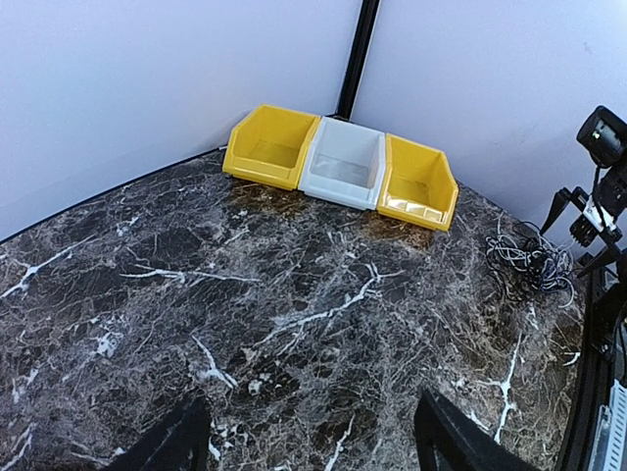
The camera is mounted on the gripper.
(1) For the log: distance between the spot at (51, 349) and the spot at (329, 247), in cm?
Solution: about 36.6 centimeters
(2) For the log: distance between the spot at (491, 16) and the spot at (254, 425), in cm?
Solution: about 82.1 centimeters
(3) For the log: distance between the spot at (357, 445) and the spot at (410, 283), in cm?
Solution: about 23.0 centimeters
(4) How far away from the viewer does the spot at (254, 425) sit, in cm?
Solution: about 26.7 centimeters
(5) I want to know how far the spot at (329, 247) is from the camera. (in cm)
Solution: about 45.5 centimeters
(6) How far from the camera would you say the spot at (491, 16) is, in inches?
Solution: about 21.0 inches
